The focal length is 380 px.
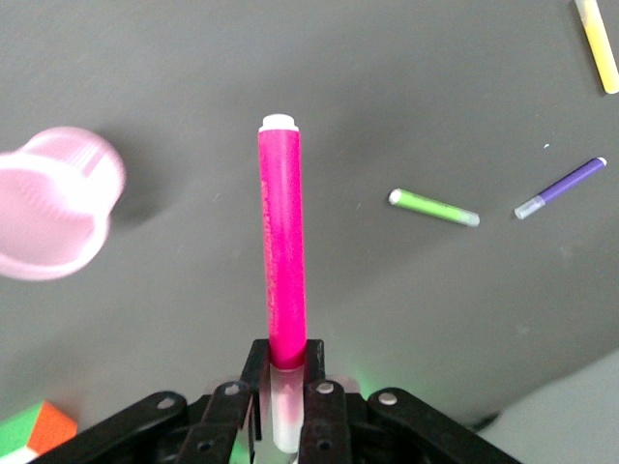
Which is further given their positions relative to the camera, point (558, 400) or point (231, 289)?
point (558, 400)

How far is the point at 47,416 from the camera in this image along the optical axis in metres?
0.44

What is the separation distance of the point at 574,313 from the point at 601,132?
32.2cm

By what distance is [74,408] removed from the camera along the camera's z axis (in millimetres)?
460

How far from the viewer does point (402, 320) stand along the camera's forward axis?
0.54 metres

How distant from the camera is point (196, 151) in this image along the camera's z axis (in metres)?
0.36

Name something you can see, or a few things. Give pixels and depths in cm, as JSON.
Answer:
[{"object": "pink marker", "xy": [282, 261], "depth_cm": 13.3}, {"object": "cup", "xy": [47, 217], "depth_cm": 33.4}]

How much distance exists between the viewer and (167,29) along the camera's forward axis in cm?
30.8

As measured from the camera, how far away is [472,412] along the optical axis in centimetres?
70.3

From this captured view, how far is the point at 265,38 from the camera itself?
32.9 centimetres

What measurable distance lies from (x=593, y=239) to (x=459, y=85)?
358 mm

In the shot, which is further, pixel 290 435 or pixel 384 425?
pixel 290 435

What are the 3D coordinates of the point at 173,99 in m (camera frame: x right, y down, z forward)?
(-0.124, -0.122, 0.333)

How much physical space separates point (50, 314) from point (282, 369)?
0.37 metres

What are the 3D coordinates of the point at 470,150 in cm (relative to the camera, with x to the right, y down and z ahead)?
(18.6, -10.1, 43.8)

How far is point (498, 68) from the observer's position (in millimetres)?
400

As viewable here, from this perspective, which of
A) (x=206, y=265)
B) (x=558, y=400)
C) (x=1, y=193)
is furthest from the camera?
(x=558, y=400)

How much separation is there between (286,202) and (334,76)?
0.28m
